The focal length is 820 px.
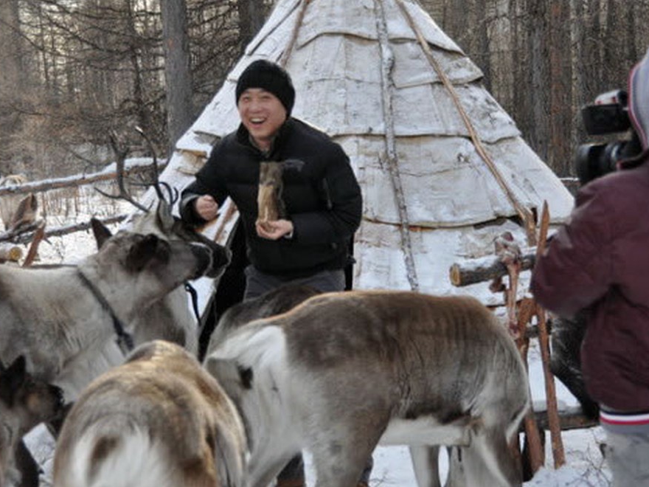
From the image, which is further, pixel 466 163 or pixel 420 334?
pixel 466 163

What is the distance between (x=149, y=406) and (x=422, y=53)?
6.79m

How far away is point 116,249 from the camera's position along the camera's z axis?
4321 millimetres

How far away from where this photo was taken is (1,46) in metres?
32.2

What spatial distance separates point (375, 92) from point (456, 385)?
5.20 metres

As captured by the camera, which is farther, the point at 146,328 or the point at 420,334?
the point at 146,328

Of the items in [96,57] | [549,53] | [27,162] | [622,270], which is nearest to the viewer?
[622,270]

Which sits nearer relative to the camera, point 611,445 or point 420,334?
point 611,445

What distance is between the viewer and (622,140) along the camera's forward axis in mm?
2560

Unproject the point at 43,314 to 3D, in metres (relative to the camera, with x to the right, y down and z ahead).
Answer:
(-1.41, 0.36, 4.10)

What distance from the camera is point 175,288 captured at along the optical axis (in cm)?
443

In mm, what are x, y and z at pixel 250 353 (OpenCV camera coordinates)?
(-299, 442, 3306)

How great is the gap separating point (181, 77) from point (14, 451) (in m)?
9.37

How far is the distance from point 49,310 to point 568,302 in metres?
2.79

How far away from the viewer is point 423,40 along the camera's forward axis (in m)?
8.66

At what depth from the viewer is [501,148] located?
8.54 m

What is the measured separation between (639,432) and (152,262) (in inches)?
108

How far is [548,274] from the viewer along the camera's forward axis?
227cm

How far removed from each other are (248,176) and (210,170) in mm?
276

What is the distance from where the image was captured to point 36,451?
566 centimetres

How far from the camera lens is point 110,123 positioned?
17.1 m

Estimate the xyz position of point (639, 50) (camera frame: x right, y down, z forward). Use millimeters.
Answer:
(9358, -5738, 24392)

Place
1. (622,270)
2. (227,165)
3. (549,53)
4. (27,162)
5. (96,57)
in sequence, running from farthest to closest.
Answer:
(27,162)
(96,57)
(549,53)
(227,165)
(622,270)
